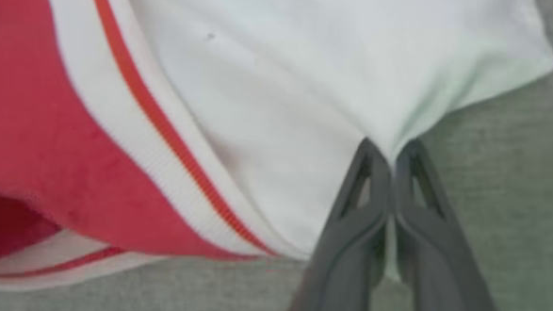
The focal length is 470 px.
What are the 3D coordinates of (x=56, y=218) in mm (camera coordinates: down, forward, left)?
(15, 129, 53)

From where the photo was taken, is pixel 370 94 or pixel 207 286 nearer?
pixel 370 94

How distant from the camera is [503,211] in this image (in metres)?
0.106

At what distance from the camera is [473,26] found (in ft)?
0.316

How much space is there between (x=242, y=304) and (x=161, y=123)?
0.168 ft

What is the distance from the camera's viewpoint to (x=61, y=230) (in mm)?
140

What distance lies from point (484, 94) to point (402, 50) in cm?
2.4

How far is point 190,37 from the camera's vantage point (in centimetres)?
12.4

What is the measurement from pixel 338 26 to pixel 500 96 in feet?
0.146

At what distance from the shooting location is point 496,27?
3.85 inches

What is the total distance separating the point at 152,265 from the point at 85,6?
0.071 m

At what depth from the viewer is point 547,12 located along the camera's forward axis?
10.5 cm

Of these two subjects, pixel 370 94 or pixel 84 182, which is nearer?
pixel 370 94

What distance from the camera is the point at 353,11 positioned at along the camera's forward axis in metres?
0.108

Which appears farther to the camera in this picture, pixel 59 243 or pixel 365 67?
pixel 59 243

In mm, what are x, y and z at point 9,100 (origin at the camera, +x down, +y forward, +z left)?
(-14, 130, 65)

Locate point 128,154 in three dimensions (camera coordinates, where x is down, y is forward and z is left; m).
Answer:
(-0.001, 0.121, 0.035)

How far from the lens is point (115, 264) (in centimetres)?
13.7

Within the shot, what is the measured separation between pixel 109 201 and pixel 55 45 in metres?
0.043

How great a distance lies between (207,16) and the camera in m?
0.122
